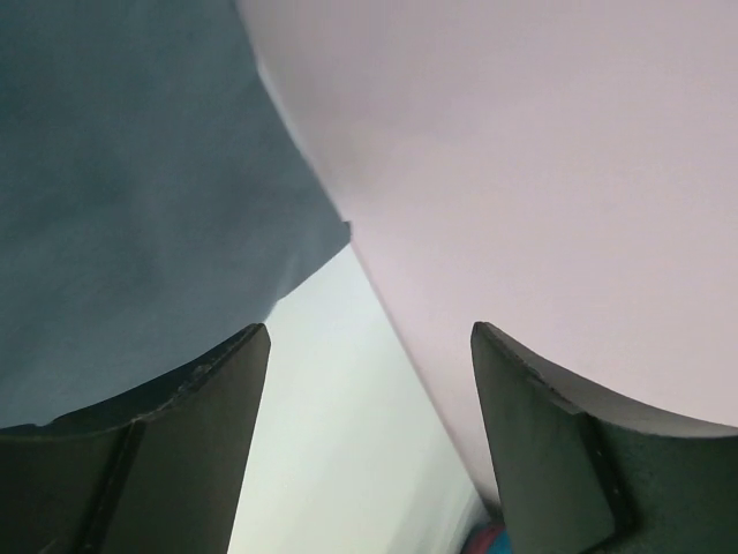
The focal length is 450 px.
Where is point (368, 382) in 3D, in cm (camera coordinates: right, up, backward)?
(0.0, -9.5, -41.0)

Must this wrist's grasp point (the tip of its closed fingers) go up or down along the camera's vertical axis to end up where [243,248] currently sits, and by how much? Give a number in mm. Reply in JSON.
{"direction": "up", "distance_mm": 33}

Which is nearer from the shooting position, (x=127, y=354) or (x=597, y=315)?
(x=127, y=354)

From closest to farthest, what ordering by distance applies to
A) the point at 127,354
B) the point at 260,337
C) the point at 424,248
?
the point at 260,337, the point at 127,354, the point at 424,248

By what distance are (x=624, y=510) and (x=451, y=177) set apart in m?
0.21

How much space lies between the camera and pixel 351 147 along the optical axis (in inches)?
10.94

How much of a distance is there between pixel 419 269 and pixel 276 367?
0.409 ft

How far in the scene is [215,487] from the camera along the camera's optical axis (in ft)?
0.33

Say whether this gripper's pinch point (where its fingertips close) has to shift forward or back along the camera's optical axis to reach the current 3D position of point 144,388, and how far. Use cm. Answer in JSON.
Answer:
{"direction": "back", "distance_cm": 5.8}

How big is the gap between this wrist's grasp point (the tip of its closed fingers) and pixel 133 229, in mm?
118

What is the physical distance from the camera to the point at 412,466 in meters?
0.51

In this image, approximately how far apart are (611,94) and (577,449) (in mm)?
152

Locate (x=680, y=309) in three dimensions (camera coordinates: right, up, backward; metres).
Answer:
(0.161, -0.017, -0.227)

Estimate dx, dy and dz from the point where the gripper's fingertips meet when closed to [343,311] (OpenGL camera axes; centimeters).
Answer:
(-1.8, -0.9, -21.6)

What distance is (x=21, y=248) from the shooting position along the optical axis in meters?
0.17

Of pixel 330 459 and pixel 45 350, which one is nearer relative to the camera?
pixel 45 350

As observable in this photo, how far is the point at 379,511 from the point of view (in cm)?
46.2

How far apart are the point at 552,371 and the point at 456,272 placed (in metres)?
0.22

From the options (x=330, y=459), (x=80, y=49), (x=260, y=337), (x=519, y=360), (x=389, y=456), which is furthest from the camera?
(x=389, y=456)

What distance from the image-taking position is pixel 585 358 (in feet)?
0.98

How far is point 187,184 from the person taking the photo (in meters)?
0.21

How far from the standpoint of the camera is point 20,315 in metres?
0.17

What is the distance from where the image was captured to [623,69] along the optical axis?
163 mm

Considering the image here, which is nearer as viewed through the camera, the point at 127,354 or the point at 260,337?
the point at 260,337

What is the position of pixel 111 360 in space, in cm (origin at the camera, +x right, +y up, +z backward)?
(-11.4, -3.7, -19.9)

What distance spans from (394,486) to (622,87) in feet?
1.43

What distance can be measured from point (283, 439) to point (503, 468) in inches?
9.62
